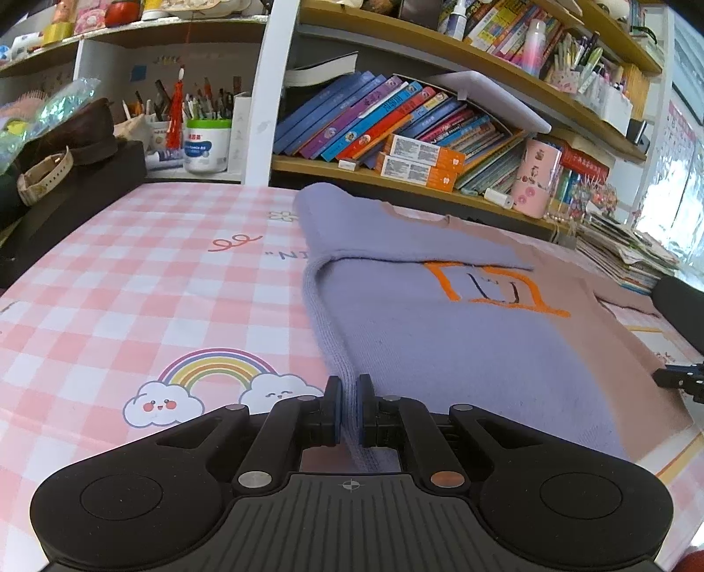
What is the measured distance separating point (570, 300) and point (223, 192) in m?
0.498

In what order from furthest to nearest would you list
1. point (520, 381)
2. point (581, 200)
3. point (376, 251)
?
point (581, 200) > point (376, 251) > point (520, 381)

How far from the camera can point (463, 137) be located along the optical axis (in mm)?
577

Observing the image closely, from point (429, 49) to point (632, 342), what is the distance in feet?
1.960

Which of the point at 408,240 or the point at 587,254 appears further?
the point at 587,254

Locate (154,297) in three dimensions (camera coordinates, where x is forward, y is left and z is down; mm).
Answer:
(208, 144, -5)

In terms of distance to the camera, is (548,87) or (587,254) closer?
(548,87)

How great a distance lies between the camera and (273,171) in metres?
0.527

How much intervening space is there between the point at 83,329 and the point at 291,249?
0.677ft

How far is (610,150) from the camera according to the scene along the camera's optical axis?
2.077 ft

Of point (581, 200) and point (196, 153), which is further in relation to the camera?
point (581, 200)

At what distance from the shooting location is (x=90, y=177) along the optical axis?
0.995 feet

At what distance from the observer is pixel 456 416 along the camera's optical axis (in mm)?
89

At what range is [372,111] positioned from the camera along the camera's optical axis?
534 millimetres

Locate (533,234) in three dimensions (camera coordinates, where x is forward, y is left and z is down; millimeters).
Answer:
(667, -417, -160)

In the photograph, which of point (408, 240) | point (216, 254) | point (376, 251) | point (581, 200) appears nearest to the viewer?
point (216, 254)

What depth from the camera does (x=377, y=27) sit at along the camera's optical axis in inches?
16.43

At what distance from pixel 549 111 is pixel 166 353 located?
0.868m

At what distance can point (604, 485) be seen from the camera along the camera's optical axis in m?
0.046

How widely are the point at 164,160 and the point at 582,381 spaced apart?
704 mm

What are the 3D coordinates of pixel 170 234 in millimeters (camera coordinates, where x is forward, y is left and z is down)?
(298, 188, -72)

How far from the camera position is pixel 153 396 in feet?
0.465

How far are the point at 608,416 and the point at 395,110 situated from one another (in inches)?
23.08
